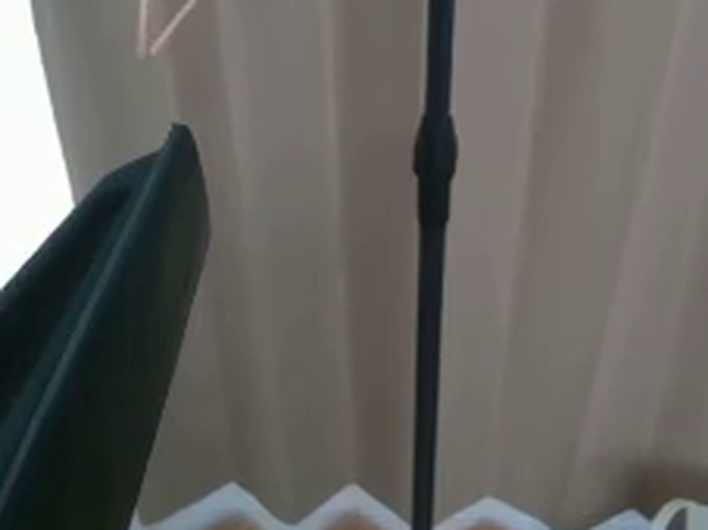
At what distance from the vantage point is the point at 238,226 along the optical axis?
1.131 m

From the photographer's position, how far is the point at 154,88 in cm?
105.4

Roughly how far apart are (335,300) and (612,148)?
406 millimetres

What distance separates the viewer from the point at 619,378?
125.1 centimetres

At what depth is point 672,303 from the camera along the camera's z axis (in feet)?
3.829

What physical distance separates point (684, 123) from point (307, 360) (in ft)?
1.850

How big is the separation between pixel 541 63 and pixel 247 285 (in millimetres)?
432

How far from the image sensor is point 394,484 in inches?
57.43

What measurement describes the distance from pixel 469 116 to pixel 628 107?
0.531 feet

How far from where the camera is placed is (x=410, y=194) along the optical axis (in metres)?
1.096

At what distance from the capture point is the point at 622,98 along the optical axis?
992 mm

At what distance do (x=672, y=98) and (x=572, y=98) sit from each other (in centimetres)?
10.5

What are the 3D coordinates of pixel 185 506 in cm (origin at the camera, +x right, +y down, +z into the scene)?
(-22.9, 34.1, 149.9)

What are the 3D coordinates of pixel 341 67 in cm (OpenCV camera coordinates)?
(-0.8, -19.7, 101.9)

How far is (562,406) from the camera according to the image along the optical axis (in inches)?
52.16

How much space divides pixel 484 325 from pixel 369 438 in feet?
0.960

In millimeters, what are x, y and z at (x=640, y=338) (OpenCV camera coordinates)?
(350, 90, 1202)

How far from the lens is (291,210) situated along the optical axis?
1.127 m
